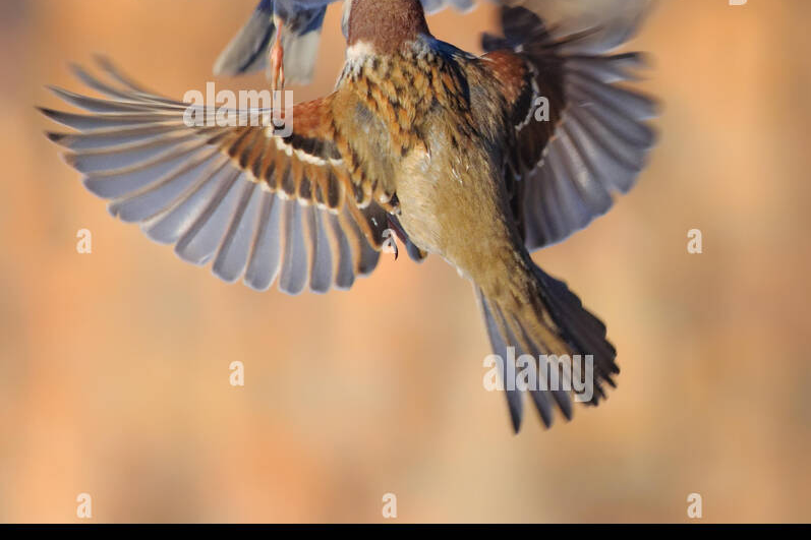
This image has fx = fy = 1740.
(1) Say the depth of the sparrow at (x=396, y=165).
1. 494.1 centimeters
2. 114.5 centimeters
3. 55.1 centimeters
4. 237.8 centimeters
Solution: 3
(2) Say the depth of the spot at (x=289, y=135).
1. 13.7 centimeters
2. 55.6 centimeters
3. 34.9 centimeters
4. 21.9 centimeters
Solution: 2
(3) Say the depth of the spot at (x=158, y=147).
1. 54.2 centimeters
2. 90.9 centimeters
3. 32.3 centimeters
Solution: 1
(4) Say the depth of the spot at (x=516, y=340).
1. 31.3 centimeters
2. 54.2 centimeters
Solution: 2
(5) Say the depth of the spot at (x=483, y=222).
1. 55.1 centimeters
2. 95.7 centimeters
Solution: 1
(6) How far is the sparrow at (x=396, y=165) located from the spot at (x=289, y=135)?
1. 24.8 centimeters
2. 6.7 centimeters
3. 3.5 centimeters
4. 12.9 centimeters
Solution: 3
